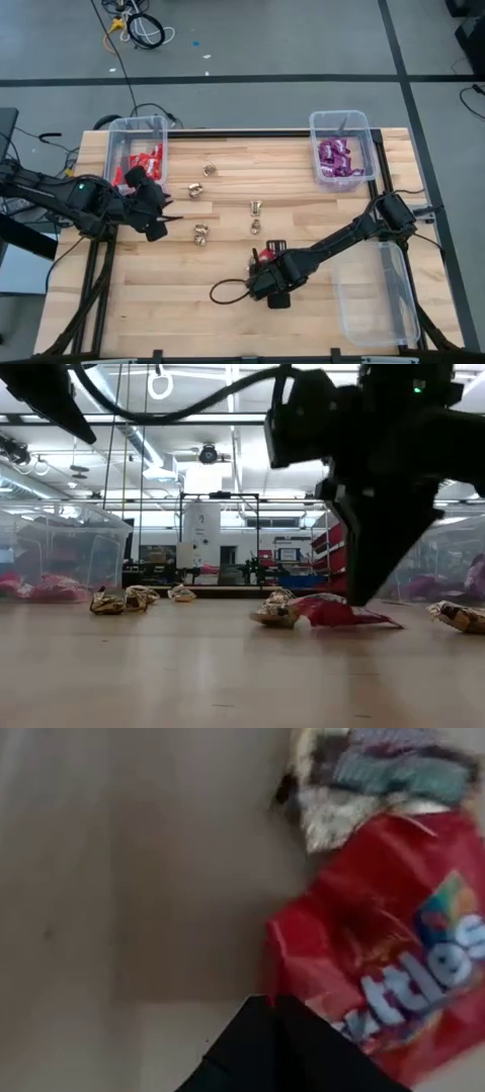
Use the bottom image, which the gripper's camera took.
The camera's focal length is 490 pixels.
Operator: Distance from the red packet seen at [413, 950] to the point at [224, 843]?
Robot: ~5.0 cm.
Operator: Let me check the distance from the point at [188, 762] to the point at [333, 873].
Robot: ~4.3 cm.
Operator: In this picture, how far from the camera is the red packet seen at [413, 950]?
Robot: ~11.3 cm.
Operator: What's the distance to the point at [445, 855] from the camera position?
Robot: ~11.3 cm.
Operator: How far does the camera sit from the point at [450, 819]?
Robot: ~11.6 cm.
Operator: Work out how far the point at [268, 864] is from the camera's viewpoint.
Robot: ~12.2 cm.
